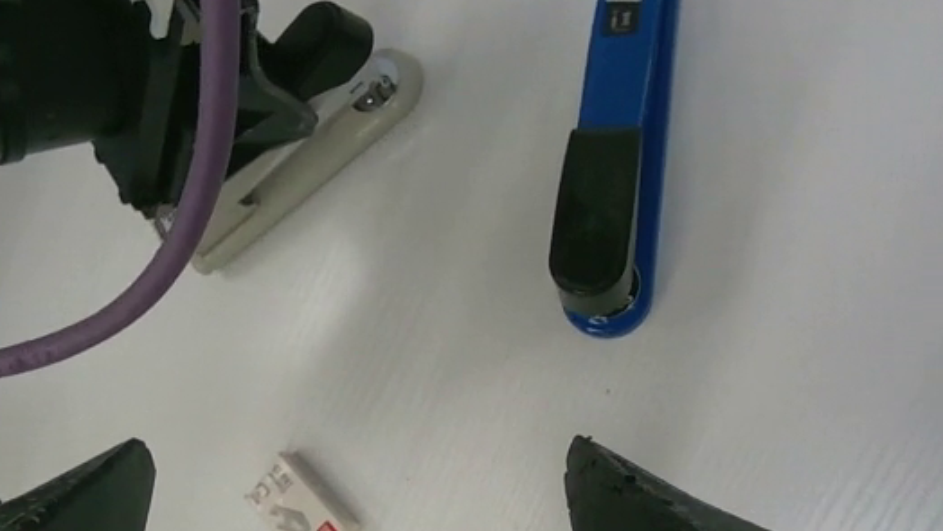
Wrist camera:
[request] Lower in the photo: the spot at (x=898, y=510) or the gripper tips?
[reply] The spot at (x=898, y=510) is lower in the photo.
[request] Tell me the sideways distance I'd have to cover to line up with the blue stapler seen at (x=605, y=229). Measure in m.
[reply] Roughly 0.084 m right.
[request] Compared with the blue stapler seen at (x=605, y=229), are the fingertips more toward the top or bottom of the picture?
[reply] The fingertips are closer to the bottom edge than the blue stapler seen at (x=605, y=229).
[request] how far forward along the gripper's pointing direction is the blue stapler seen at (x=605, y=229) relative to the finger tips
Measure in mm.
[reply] Around 112 mm forward.
